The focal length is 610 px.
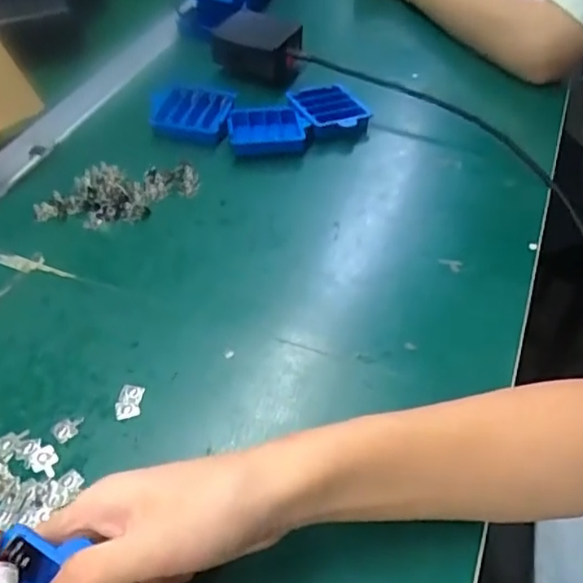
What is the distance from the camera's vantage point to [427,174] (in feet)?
1.88

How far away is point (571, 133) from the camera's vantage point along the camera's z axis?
2.726ft

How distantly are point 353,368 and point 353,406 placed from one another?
0.095 feet

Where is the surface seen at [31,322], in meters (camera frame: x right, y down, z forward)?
(-0.192, 0.023, 0.458)

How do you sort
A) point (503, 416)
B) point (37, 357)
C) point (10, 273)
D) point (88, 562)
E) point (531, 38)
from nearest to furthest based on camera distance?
point (88, 562)
point (503, 416)
point (37, 357)
point (10, 273)
point (531, 38)

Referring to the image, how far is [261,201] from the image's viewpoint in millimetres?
534

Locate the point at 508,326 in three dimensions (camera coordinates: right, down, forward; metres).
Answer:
(0.157, 0.026, 0.436)

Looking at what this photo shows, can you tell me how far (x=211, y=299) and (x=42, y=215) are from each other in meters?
0.18

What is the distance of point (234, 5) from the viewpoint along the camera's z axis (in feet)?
2.47

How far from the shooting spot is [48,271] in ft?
1.61

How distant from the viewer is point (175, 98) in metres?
0.60

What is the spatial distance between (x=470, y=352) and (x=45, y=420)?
11.35 inches

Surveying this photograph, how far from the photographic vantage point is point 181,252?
50.3cm

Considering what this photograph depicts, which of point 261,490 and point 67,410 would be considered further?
point 67,410

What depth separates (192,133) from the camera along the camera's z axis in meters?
0.59

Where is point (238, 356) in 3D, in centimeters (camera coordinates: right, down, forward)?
(-3.7, 4.5, 42.7)

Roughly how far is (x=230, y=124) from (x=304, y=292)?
21.5 cm

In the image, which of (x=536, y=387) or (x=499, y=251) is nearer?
(x=536, y=387)

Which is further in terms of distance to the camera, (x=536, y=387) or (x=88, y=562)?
(x=536, y=387)

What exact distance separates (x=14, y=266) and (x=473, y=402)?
0.37 m

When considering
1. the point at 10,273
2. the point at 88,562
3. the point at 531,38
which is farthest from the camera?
the point at 531,38

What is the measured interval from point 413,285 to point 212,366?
168 millimetres

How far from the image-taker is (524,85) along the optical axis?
66.5 cm
